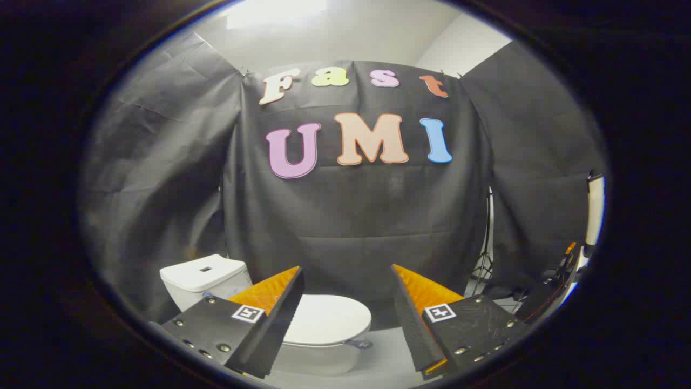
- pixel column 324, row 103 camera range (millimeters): 866
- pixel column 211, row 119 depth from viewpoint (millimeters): 640
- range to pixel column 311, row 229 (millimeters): 859
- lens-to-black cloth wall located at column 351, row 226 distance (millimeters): 858
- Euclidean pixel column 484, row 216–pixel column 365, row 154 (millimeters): 844
